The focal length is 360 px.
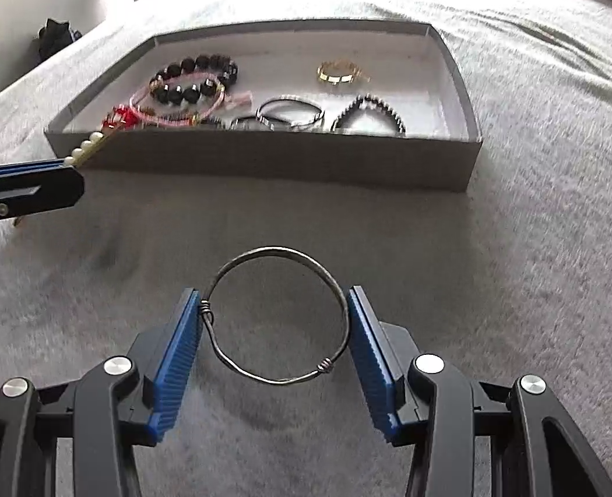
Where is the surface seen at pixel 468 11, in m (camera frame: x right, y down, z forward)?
(0.233, -0.311, 0.374)

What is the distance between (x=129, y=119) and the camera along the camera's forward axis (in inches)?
9.51

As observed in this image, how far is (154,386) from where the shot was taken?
0.073 metres

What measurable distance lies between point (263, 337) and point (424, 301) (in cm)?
6.9

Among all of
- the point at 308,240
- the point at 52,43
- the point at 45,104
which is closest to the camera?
the point at 308,240

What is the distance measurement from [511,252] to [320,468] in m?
0.128

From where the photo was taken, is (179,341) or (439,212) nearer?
(179,341)

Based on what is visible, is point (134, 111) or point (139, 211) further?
point (134, 111)

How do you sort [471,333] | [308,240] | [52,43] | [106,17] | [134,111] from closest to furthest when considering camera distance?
[471,333] → [308,240] → [134,111] → [52,43] → [106,17]

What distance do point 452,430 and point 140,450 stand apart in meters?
0.111

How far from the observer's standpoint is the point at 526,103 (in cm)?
23.1

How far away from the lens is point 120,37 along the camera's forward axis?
44.0 cm

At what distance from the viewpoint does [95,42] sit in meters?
0.447

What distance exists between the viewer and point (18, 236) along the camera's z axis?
186 millimetres

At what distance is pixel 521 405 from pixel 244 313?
0.115 m

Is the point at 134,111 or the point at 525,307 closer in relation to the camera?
the point at 525,307

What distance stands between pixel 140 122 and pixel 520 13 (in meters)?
0.536

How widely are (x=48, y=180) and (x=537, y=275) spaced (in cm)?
22.3

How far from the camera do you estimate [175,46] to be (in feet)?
1.047

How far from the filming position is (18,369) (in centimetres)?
12.7

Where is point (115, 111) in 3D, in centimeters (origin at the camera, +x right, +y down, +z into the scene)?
(-14.8, -10.5, 23.7)

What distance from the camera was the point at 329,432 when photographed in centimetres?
12.0

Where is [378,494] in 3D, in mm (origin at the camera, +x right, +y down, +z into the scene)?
(28, 87, 103)
